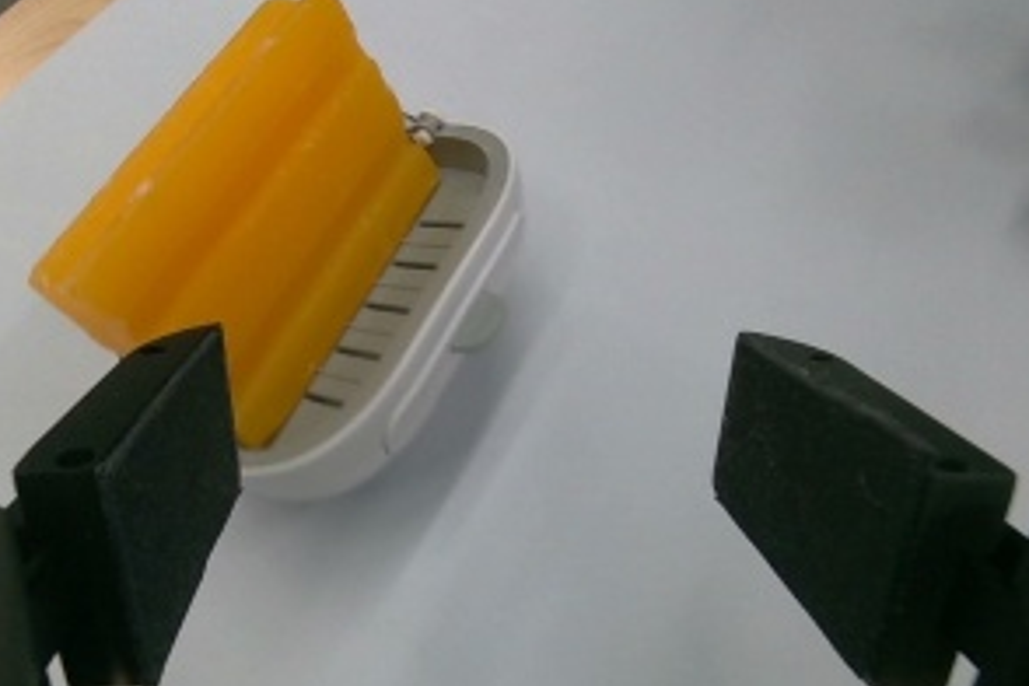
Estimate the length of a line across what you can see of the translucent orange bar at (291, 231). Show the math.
True size ≈ 6.9 cm
Opposite edges: (161, 122), (365, 293)
Size in the image = √((365 - 161)² + (293 - 122)²) = 266 px
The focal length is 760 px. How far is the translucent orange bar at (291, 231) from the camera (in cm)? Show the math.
Depth = focal length × true size / size in the image = 760 × 6.9 / 266 = 19.7 cm
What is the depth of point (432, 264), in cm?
22.5
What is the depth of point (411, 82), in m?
0.311
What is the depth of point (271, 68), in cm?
19.5
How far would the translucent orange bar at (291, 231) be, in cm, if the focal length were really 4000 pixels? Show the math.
Depth = focal length × true size / size in the image = 4000 × 6.9 / 266 = 103.8 cm
